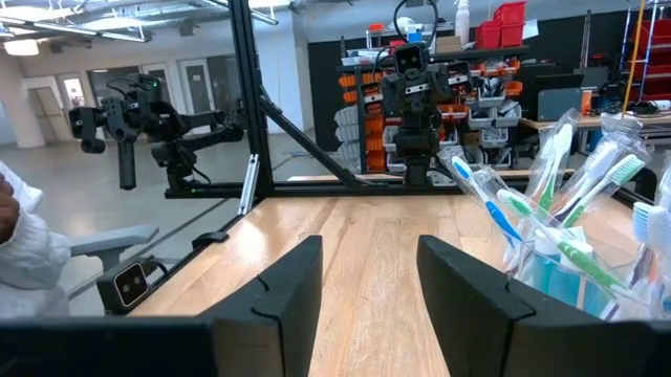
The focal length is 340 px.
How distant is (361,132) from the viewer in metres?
2.711

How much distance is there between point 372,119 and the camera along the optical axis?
8.659ft

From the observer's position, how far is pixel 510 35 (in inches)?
79.38

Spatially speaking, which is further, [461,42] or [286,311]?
[461,42]

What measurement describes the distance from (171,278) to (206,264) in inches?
2.05

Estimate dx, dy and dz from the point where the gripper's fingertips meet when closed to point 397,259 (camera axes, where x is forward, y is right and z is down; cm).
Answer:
(38.0, 7.7, 8.1)

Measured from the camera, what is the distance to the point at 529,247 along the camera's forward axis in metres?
0.343

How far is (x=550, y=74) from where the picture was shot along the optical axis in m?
2.015

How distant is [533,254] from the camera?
13.43 inches

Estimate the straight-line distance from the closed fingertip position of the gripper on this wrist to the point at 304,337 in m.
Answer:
0.039

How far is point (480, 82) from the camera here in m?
2.106

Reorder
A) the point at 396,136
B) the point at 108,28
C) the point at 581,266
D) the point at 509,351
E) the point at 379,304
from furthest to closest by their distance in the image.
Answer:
the point at 108,28 → the point at 396,136 → the point at 379,304 → the point at 581,266 → the point at 509,351

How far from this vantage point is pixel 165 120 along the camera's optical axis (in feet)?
2.603

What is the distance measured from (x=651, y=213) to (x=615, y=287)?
0.365 ft

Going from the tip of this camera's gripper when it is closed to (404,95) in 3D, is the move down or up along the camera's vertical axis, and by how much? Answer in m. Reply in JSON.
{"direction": "up", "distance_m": 0.173}

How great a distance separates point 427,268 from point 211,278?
0.446 meters

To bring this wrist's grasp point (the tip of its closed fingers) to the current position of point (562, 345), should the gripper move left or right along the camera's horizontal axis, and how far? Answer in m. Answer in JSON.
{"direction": "right", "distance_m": 0.021}

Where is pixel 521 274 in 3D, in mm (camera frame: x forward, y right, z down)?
(368, 202, 92)

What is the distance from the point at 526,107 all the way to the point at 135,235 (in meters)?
2.199

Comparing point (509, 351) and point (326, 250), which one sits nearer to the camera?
point (509, 351)

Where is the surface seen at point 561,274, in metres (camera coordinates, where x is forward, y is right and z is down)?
(0.313, 0.209, 0.079)

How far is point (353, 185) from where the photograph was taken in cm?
77.0

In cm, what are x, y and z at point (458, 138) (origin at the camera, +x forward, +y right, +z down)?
(226.7, 81.6, -34.5)

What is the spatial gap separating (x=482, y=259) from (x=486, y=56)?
1.922 meters

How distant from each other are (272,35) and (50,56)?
9.470ft

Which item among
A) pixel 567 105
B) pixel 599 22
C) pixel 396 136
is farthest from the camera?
pixel 599 22
